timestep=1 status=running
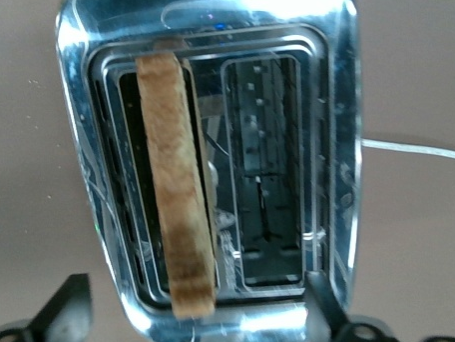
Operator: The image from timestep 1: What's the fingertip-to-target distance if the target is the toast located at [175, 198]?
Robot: about 1.4 inches
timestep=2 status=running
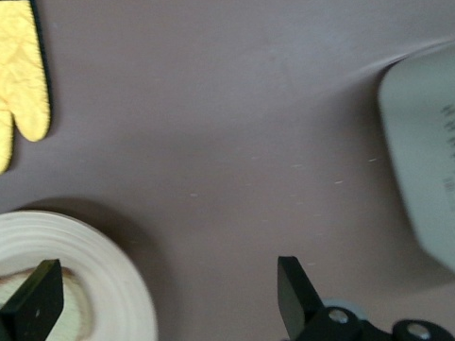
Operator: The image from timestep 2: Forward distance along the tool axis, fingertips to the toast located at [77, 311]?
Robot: about 10.3 inches
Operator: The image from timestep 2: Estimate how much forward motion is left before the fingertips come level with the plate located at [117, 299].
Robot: about 10.5 inches
